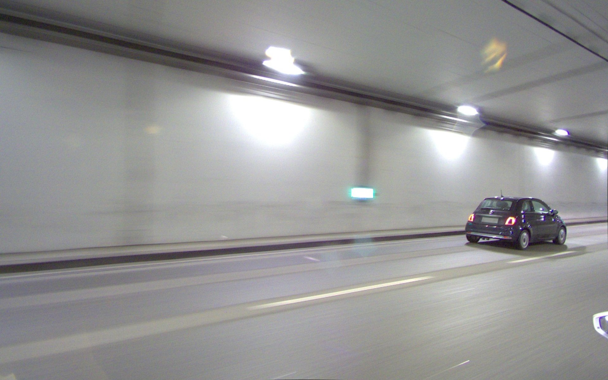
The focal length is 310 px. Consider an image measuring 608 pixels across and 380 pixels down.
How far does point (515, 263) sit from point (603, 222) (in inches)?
589

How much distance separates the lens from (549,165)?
18.5 metres

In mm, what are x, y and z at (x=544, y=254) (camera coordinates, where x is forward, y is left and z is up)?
(7493, -5718, -1446)

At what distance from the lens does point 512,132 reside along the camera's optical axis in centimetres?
1644

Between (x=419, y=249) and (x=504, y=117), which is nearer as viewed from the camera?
(x=419, y=249)

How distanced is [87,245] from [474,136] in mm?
15400

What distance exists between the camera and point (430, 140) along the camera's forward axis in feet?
43.0

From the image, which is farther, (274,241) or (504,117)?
(504,117)

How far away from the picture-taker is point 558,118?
616 inches

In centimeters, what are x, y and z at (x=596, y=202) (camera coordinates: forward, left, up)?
(2205, -2051, -67)

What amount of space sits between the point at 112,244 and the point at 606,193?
102ft

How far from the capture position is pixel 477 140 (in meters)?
14.8

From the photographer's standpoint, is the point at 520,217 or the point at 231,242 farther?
the point at 520,217

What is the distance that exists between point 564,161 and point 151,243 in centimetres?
2346

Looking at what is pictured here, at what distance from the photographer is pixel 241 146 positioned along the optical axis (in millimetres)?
8947

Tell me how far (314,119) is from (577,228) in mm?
12424

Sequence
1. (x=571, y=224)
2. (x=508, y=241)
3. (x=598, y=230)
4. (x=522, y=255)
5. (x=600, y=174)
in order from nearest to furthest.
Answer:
(x=522, y=255), (x=508, y=241), (x=598, y=230), (x=571, y=224), (x=600, y=174)

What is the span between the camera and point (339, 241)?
8741 mm

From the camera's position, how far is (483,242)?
9.10m

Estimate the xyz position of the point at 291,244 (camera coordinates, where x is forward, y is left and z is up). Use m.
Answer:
(8.06, 0.40, -1.30)

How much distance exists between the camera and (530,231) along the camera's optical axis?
9164 mm

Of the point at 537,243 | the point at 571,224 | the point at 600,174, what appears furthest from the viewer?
the point at 600,174

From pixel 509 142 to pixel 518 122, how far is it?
52.8 inches
